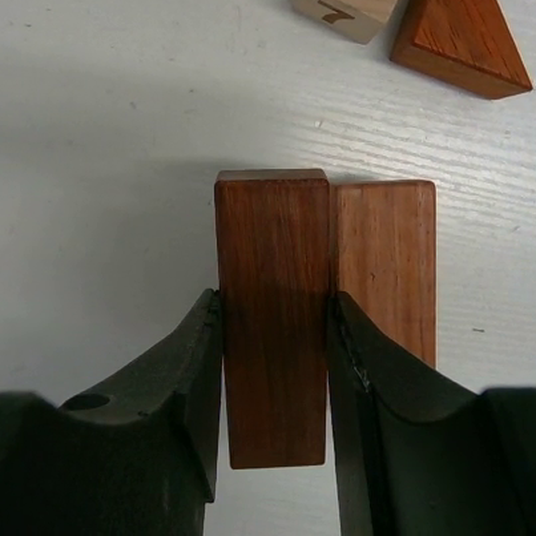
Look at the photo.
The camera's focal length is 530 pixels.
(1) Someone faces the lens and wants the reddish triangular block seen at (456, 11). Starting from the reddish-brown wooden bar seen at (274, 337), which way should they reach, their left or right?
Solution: left
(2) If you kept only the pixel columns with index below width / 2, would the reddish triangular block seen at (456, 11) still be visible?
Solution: no
